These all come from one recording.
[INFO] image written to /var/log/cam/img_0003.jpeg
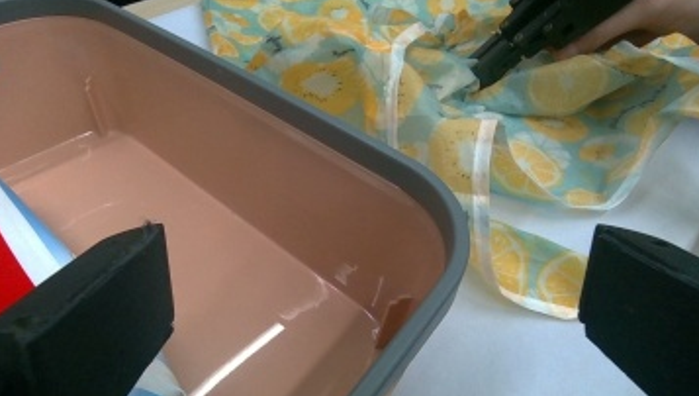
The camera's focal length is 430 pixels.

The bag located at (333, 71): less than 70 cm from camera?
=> Yes.
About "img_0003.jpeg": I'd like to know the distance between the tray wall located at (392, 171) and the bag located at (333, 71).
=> The distance is about 14.3 cm.
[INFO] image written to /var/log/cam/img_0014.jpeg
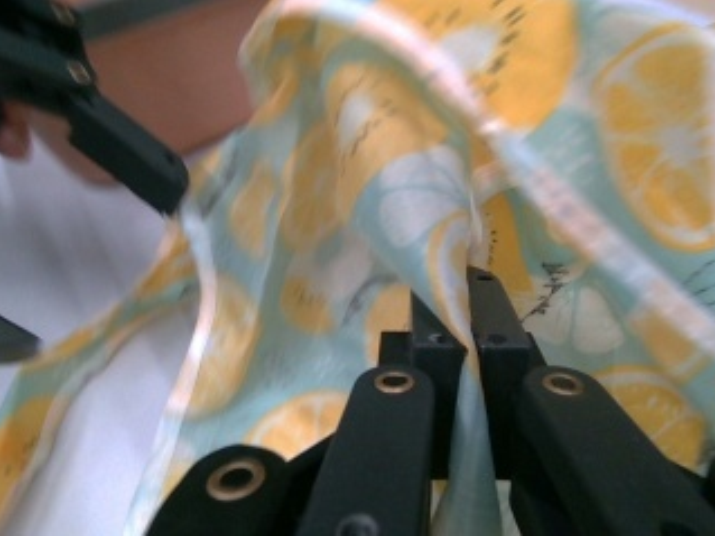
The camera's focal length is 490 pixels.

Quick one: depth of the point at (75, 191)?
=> 28.0 cm from the camera.
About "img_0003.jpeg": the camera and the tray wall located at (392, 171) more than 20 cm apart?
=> No.
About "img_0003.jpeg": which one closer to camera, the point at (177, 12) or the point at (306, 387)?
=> Pretty sure it's the point at (306, 387).
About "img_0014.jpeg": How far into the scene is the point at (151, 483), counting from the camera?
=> The point at (151, 483) sits about 17.3 cm away.
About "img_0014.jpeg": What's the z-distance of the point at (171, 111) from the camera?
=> 25.6 cm, roughly.
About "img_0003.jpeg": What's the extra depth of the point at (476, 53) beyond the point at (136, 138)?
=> Looks like 8.3 cm.
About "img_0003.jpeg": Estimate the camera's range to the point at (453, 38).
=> It's 40.6 cm away.
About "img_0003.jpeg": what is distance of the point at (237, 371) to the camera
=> 18.2 cm from the camera.
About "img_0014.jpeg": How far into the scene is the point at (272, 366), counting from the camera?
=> Approximately 19.0 cm.
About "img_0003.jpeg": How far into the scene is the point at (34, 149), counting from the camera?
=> Roughly 25.4 cm.
